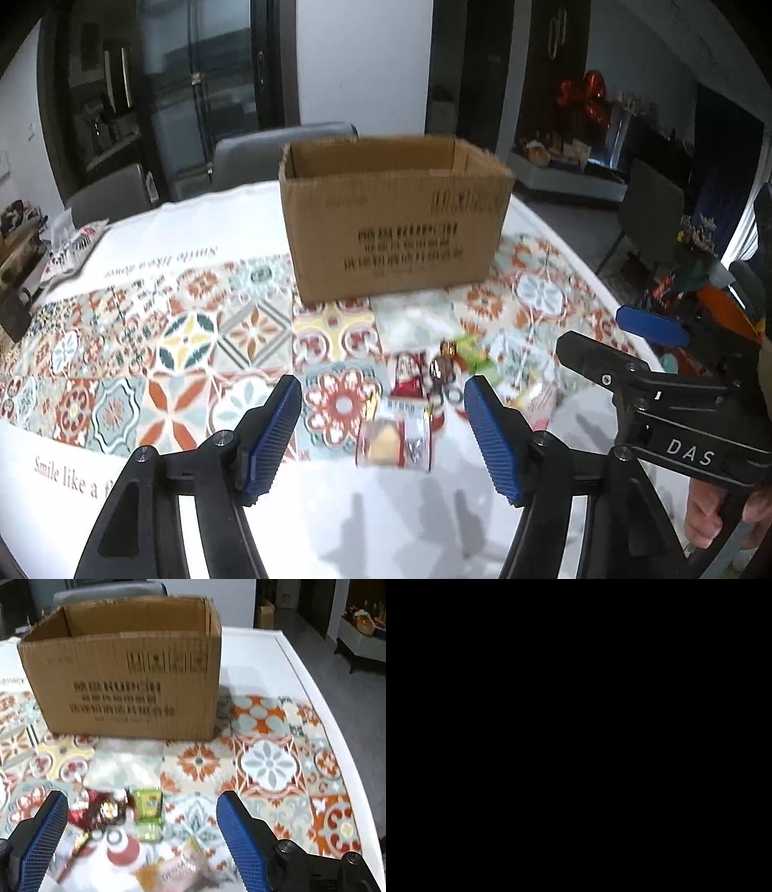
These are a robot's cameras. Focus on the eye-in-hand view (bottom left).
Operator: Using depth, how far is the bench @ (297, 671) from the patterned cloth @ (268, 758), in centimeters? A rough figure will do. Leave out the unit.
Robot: 25
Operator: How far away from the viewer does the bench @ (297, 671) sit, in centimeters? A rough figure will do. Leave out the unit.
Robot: 48
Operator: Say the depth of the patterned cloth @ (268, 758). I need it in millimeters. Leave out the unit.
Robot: 325
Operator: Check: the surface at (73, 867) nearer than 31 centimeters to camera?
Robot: Yes
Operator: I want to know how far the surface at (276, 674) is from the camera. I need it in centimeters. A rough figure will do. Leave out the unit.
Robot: 47
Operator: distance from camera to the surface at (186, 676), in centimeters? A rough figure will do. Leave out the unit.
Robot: 26
